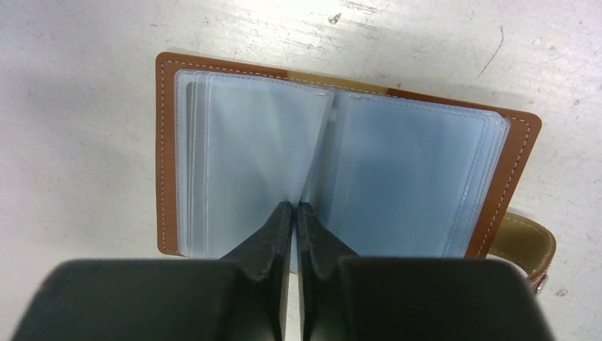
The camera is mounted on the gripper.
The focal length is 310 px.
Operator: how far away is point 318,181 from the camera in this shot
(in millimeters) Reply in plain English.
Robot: I'd estimate 142 millimeters.
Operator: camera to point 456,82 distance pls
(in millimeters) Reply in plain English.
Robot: 128 millimeters from the camera.
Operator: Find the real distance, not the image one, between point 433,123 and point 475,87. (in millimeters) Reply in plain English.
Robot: Estimated: 23 millimeters.
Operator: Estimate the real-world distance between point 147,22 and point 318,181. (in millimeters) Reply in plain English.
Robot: Roughly 104 millimeters in a straight line.
